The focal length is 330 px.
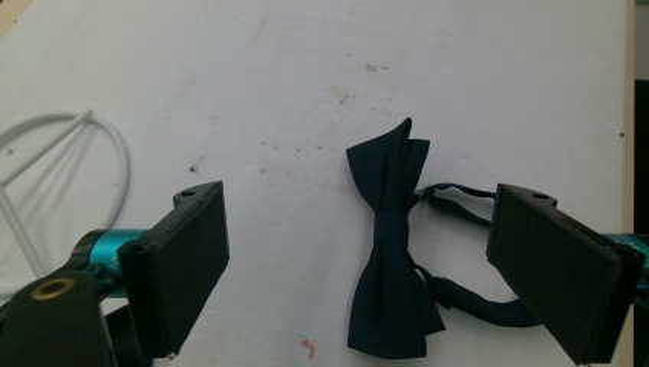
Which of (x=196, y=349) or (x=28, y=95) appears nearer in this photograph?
(x=196, y=349)

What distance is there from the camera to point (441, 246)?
0.621 feet

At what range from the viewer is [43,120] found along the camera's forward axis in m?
0.260

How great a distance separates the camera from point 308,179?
215mm

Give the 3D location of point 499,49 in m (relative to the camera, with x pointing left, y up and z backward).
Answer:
(-0.124, 0.095, -0.235)

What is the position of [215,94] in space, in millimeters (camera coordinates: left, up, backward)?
(83, 68, -251)

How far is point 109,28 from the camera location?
0.293m

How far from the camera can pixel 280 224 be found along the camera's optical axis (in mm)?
207

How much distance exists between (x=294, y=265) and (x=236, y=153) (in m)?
0.088

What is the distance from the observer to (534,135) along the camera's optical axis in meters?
0.207

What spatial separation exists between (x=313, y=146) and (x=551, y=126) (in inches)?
6.01

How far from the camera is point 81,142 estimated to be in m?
0.249

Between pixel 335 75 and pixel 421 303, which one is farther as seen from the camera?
pixel 335 75

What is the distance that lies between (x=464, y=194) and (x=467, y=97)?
71 millimetres

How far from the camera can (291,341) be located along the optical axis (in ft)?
0.593

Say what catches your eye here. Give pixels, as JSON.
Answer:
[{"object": "dark navy bow tie", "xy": [391, 253]}]

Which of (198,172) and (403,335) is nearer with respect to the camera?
(403,335)

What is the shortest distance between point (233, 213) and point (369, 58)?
0.148 metres
